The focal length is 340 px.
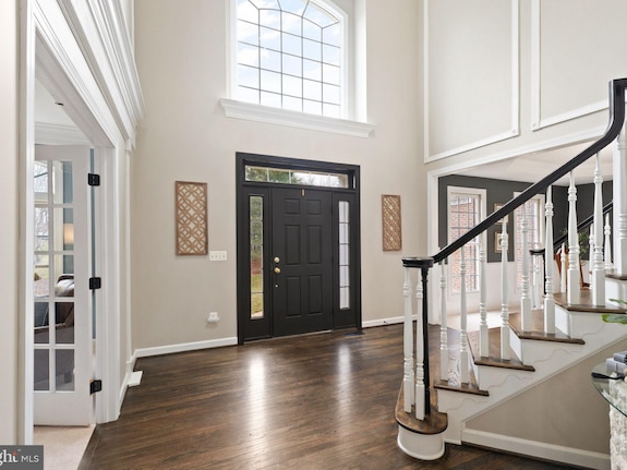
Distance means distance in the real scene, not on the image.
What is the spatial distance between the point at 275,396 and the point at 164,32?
408cm

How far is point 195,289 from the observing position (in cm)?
405

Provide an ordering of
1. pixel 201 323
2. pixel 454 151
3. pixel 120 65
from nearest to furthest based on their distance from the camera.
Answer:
1. pixel 120 65
2. pixel 201 323
3. pixel 454 151

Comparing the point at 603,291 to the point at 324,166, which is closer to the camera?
the point at 603,291

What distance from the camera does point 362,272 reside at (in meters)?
4.98

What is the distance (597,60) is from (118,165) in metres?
4.33

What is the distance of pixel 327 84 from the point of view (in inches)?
204

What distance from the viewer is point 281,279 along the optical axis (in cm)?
450

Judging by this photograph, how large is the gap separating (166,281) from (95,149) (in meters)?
1.85

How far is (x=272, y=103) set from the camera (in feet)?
15.6

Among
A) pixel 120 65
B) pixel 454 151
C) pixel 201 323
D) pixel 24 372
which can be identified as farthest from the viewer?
pixel 454 151

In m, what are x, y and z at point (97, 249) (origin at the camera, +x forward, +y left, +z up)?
(2.49, 1.56, -0.10)

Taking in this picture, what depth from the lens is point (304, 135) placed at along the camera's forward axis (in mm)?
4677

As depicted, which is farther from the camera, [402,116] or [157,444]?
[402,116]

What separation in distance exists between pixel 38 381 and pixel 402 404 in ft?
8.21

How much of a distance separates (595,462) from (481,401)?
2.10 feet

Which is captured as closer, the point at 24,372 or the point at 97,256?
the point at 24,372

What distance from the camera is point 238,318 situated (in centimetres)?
423

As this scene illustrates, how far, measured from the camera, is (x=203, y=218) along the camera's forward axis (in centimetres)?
409

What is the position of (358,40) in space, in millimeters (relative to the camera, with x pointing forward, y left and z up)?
(5179, -678, 2935)

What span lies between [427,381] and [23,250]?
7.03ft

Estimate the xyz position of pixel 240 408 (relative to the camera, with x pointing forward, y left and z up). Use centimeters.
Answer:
(265, 56, -134)

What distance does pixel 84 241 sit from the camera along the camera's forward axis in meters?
2.39
